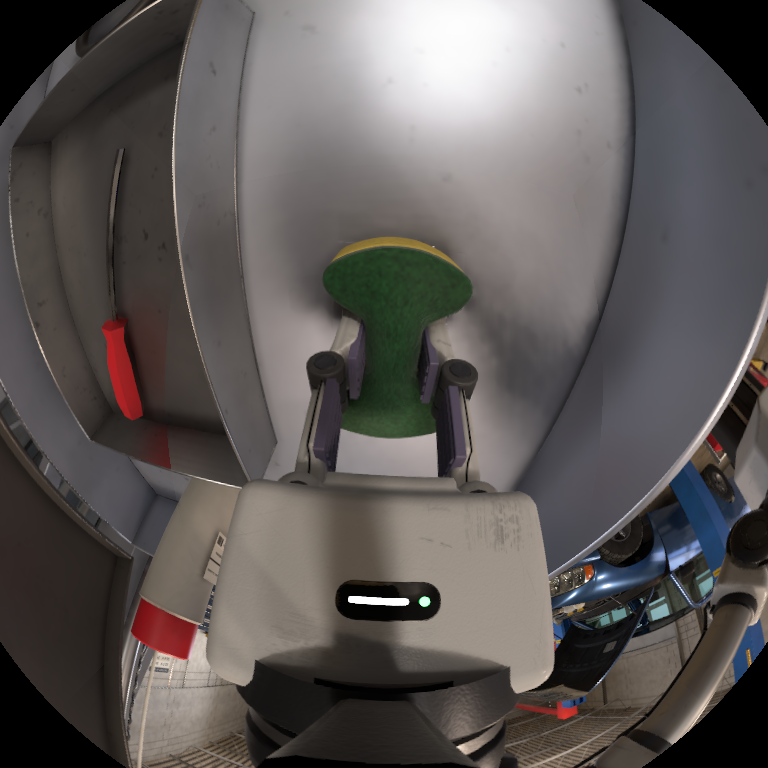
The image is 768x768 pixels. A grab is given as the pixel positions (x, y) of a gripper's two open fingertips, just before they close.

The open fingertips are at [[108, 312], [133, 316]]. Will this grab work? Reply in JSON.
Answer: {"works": true}

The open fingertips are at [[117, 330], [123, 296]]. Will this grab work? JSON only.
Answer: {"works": false, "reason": "too_narrow"}

